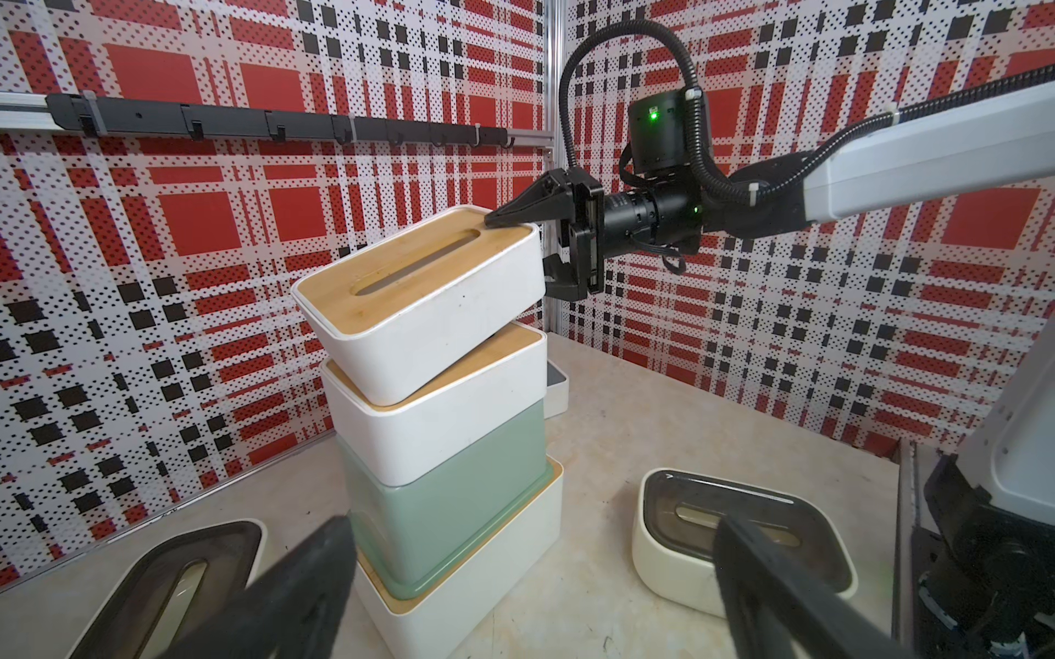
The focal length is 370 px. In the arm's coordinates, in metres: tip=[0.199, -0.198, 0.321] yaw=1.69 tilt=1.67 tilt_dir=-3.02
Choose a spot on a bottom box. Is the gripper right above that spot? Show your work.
Bottom box: at (423, 625)
Going straight down, the gripper lands: below the picture
Offset right in the picture ≈ -0.095 m
Offset up in the picture ≈ 0.129 m
Picture right, in the arm's axes = (cos(yaw), sin(yaw)) = (cos(1.69), sin(1.69)) = (-0.119, 0.993)
Picture up, in the arm's axes = (-sin(yaw), cos(yaw)) = (-0.993, -0.119)
Move = offset right × picture right + offset up × picture up = -0.095 × (-0.119, 0.993) + 0.129 × (-0.993, -0.119) = (-0.117, -0.110) m
Target = tip + move = (0.199, -0.198) + (-0.117, -0.110) = (0.082, -0.308) m
Length of the move = √((-0.117)² + (-0.110)²) = 0.161 m
Lined up (within 0.02 m)? 0.161 ≥ 0.02, so no
